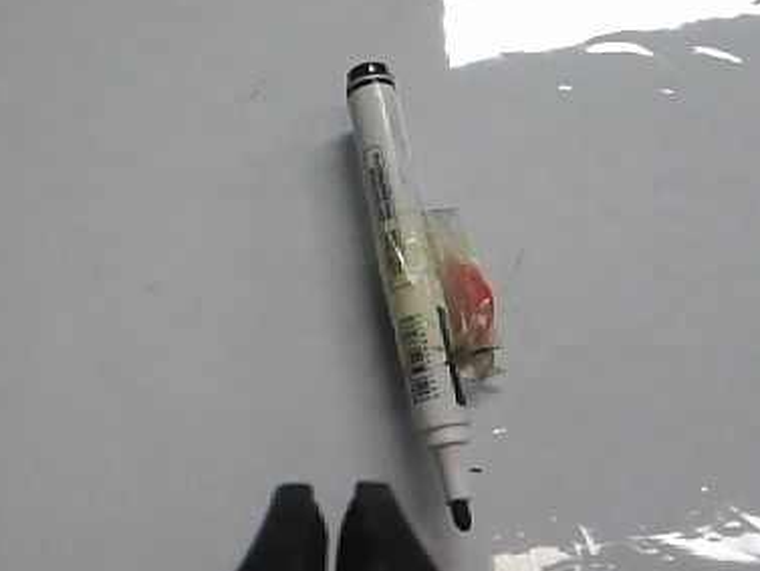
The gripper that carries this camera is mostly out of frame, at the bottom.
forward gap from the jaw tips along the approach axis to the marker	157 millimeters.
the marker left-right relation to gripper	Right.
